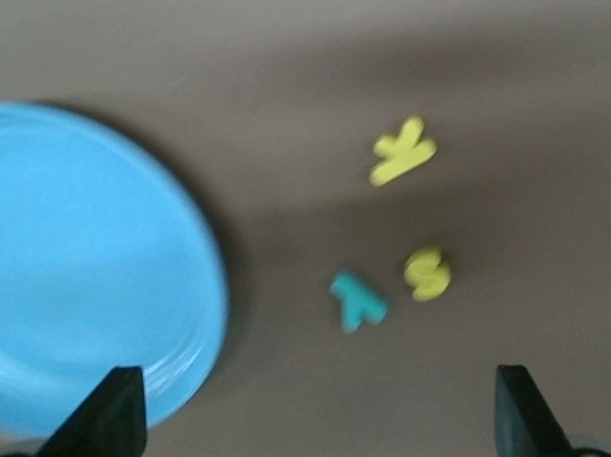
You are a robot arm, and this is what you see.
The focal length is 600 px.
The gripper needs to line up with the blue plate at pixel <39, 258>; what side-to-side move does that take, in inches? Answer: 6.5 inches to the left to line up with the blue plate at pixel <39, 258>.
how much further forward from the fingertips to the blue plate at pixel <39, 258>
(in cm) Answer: I'd say 15.8 centimeters.
